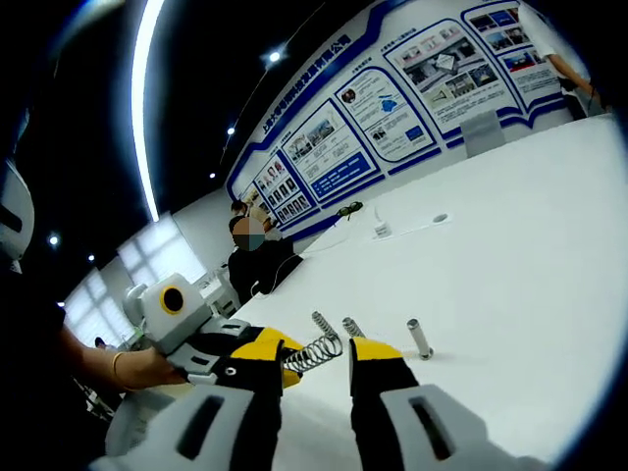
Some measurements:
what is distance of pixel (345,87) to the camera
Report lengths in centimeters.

It's about 181.7 cm away.

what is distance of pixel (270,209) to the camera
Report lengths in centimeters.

It's about 405.0 cm away.

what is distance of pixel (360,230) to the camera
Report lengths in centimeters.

It's about 77.5 cm away.

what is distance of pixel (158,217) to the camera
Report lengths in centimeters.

It's about 348.4 cm away.

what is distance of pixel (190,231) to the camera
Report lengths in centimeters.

It's about 415.1 cm away.

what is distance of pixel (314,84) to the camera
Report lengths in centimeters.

It's about 197.8 cm away.

